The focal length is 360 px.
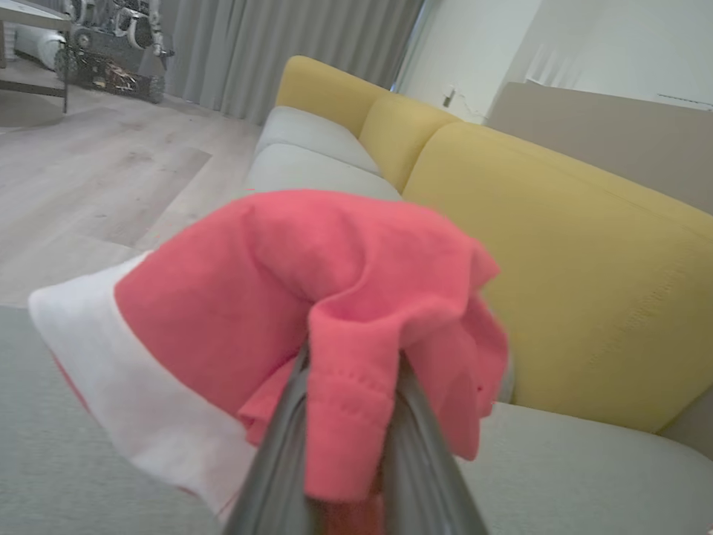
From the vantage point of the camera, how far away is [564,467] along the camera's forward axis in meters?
0.386

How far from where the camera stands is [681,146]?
84.9cm

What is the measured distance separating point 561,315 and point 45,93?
2.364 m

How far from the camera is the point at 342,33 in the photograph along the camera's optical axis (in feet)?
10.308

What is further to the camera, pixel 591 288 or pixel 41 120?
pixel 41 120

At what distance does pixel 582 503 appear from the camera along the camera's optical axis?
34.5cm

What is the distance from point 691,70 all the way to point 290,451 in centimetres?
164.4

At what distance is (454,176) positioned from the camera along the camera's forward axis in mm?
1163

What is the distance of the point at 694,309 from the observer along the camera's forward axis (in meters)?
0.530

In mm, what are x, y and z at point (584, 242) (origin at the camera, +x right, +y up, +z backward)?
(405, 44, -650)

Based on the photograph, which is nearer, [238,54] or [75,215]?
[75,215]

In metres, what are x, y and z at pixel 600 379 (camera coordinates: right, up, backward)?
(0.404, -0.185, -0.591)

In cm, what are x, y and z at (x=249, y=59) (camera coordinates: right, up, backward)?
(-91.5, 177.8, -312.5)

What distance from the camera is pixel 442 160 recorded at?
128.0 cm

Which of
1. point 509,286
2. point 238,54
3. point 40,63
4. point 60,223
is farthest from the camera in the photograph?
point 238,54

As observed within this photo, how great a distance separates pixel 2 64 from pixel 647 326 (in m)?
3.312

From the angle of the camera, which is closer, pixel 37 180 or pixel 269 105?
pixel 37 180

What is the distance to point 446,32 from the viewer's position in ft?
8.037

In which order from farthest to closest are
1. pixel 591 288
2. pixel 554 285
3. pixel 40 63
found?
pixel 40 63 → pixel 554 285 → pixel 591 288

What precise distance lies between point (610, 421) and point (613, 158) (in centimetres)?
74.0

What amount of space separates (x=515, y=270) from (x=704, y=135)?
53.5 centimetres

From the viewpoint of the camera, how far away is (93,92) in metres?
2.360

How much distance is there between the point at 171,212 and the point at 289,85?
161.3cm
